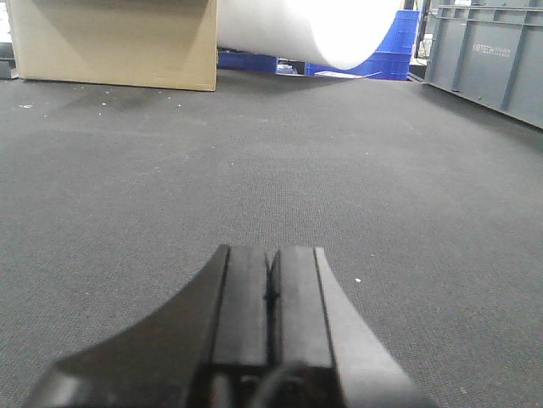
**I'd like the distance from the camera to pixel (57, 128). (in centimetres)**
66.7 cm

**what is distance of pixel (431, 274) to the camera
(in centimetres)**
35.9 cm

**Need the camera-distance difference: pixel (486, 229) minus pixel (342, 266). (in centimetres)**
8.5 cm

